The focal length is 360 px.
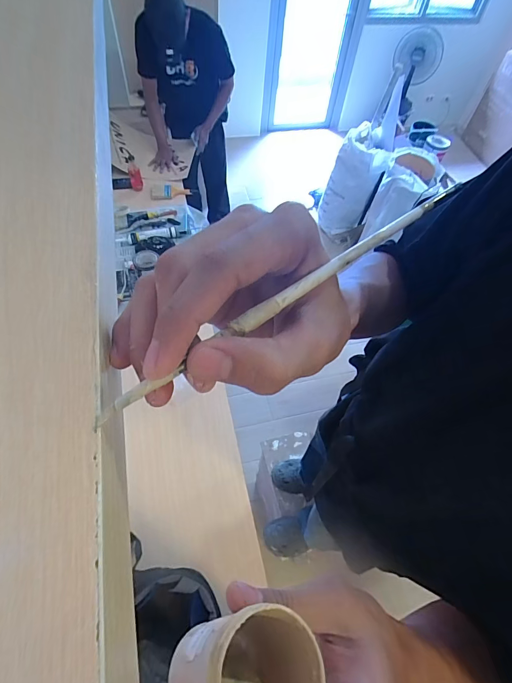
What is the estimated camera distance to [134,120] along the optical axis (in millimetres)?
2082

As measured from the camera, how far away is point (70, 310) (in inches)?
5.65

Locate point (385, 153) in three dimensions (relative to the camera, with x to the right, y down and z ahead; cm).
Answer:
(79.6, -116.0, 221.4)

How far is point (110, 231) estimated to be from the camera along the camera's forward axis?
1587 mm

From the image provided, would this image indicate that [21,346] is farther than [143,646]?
No

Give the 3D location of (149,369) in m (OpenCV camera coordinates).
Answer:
(-0.036, 0.009, 0.121)

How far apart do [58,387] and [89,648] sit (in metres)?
0.076

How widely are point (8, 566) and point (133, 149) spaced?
215.6 cm

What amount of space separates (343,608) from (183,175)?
2.007m

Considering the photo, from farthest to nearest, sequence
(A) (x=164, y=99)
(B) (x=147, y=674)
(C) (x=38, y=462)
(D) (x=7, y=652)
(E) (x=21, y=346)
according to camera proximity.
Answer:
(A) (x=164, y=99)
(B) (x=147, y=674)
(E) (x=21, y=346)
(C) (x=38, y=462)
(D) (x=7, y=652)

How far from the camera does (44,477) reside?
0.111 m

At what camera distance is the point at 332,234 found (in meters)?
2.741

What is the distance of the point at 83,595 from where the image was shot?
3.80 inches

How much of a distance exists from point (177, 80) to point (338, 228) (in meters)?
1.431

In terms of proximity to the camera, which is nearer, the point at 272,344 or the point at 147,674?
the point at 272,344

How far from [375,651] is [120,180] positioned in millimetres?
1996

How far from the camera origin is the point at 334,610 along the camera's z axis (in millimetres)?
172

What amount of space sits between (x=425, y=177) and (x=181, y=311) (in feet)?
7.309

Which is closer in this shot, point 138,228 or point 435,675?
point 435,675

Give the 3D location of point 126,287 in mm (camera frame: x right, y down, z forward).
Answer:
(-529, -220, 1471)

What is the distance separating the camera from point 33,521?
4.10 inches

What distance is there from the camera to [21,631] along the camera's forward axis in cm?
9.1

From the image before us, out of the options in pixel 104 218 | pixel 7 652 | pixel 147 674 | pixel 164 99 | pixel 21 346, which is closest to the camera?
pixel 7 652
